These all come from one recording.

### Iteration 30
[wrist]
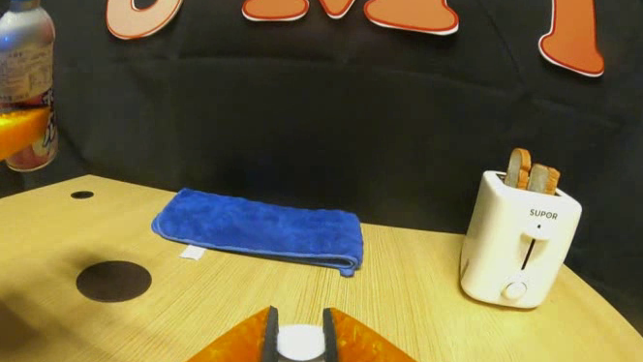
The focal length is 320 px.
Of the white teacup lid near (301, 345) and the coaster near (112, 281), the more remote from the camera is the coaster.
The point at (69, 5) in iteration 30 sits 48.7 centimetres from the camera.
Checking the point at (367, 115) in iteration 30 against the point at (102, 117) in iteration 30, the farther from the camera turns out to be the point at (102, 117) in iteration 30.

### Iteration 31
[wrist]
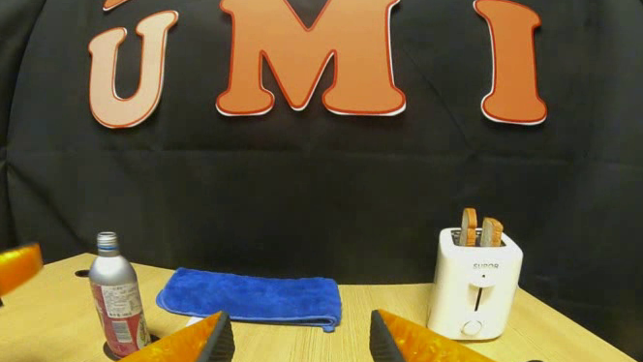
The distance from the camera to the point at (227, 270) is 63.8 centimetres.
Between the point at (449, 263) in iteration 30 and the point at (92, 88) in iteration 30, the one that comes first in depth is the point at (449, 263) in iteration 30.
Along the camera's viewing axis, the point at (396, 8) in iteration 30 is 41.4 centimetres out.
